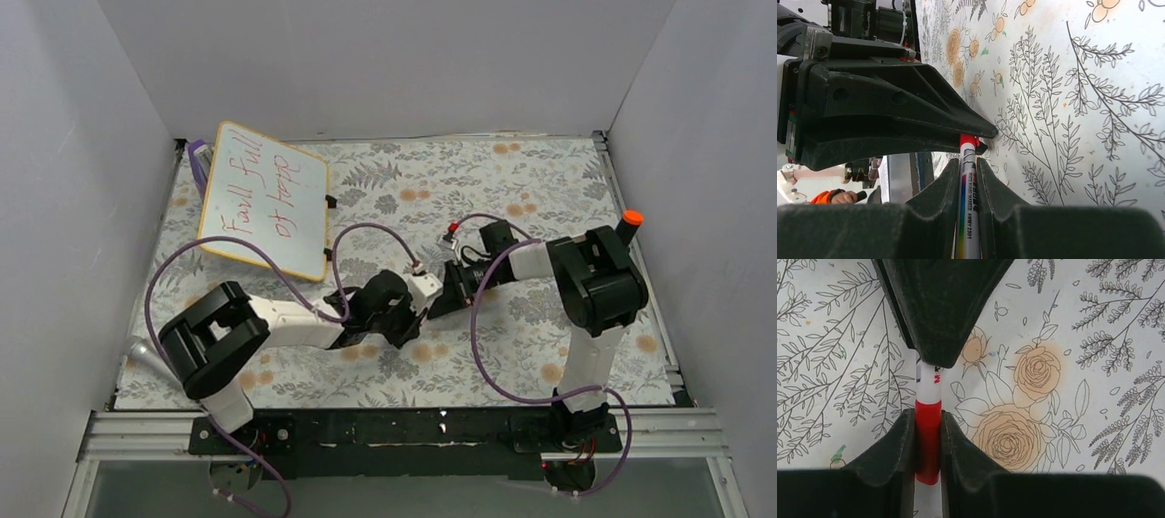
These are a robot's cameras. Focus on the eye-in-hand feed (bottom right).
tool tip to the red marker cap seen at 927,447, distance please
2.5 centimeters
